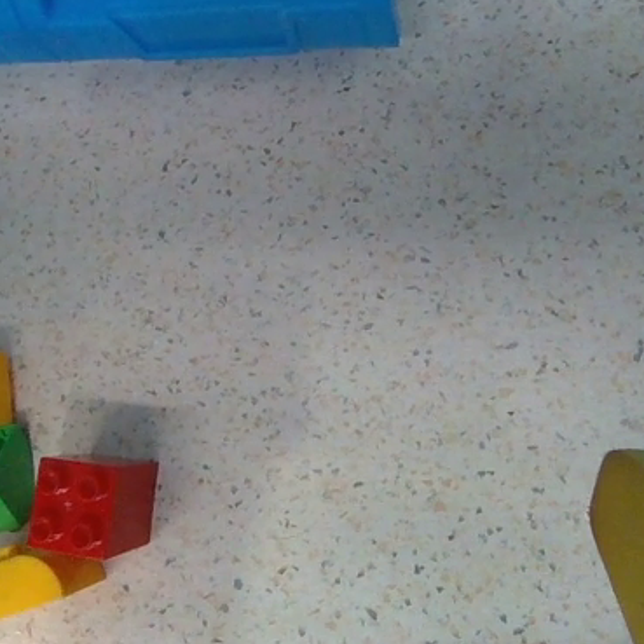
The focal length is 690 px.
Camera frame vertical offset sign from the gripper axis for the red lego at pixel (95, 501): Down
jaw tips to the red lego at pixel (95, 501) forward along the gripper's pointing direction: 105mm
L/R of the red lego at pixel (95, 501) w.r.t. gripper: Left
